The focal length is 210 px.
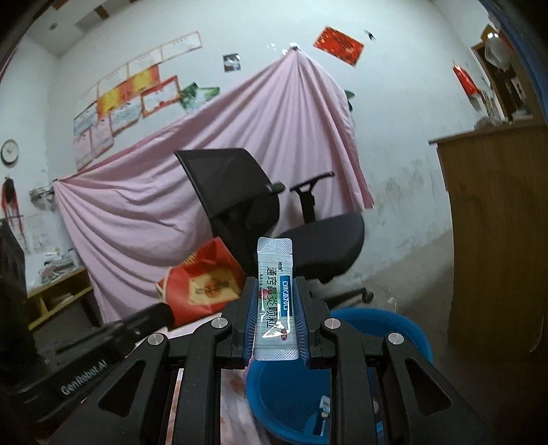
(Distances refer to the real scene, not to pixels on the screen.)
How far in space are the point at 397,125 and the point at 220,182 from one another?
1.226 meters

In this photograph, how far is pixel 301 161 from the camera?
1.079 m

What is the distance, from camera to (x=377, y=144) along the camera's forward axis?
1.129 metres

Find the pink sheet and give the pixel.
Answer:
(178, 205)

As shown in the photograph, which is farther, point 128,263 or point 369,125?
point 369,125

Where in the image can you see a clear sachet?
[275,301]

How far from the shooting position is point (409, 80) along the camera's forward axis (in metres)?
1.082

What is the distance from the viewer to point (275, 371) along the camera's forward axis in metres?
0.294

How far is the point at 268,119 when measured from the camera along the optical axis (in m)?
1.021

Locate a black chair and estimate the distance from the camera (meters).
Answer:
(274,219), 1.026 meters

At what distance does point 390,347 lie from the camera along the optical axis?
6.0cm

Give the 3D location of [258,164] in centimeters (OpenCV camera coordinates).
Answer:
(-6.8, -31.2, 100.9)

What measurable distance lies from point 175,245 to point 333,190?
35.29 inches

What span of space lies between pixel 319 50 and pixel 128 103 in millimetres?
1316

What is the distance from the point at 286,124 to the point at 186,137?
1.796 ft

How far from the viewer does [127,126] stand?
977 millimetres

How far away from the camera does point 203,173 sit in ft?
2.358

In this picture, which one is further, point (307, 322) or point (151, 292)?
point (151, 292)

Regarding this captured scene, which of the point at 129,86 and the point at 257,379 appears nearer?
the point at 257,379

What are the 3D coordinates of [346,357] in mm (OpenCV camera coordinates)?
(25, 44, 58)
